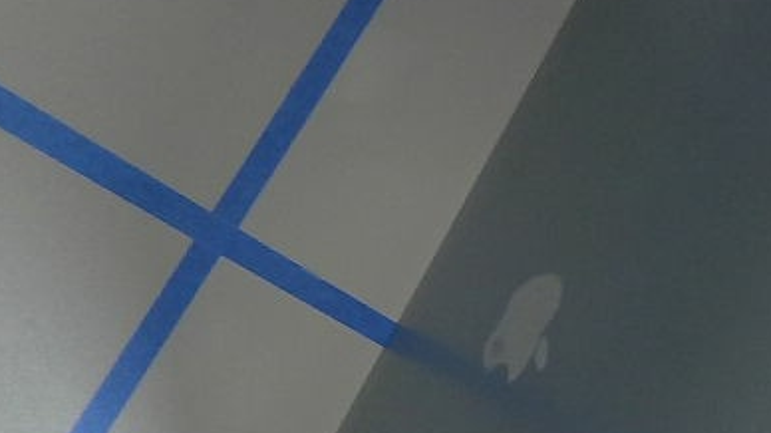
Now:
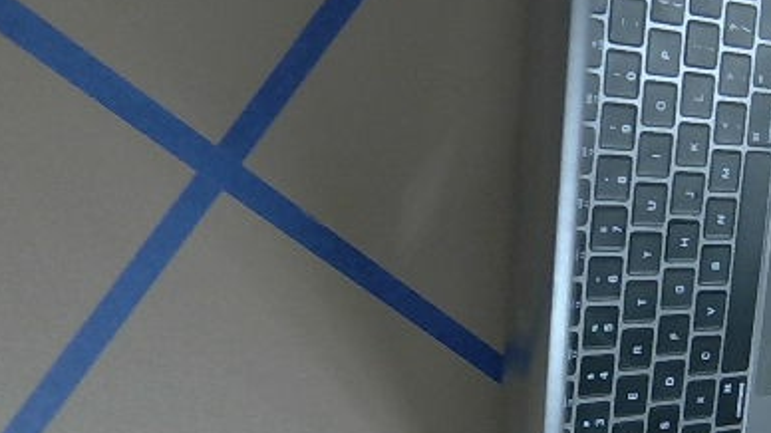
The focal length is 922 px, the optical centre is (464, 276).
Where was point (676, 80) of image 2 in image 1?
moved
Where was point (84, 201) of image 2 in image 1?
[79, 280]
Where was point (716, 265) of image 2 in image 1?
moved
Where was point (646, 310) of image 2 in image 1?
moved
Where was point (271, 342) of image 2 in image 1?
[282, 403]
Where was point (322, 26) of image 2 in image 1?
[310, 78]
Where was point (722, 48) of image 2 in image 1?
moved
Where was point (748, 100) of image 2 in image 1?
moved
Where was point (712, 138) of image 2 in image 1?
moved
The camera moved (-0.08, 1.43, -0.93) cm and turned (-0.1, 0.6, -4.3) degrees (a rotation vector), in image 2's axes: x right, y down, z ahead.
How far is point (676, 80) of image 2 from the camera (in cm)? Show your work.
In image 1: it moved, so can't triangulate
Depth by eye ≈ 33.7 cm
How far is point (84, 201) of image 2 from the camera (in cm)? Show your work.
In image 1: (79, 280)
Lens distortion: small
Corrected for the turn = (79, 280) rotated by (0.1, -0.6, 4.3) degrees = (68, 249)
Disparity in y = 249 − 201 = 48 px
Pixels from centre = 249 − 276 = -27 px
Depth = (focal length × move down − pixels from centre × move ahead) ÷ disparity = (922 × 1.43 − (-27) × (-0.93)) ÷ 48 = (1318.46 − 25.11) ÷ 48 = 1293.35 ÷ 48 = 26.9 cm
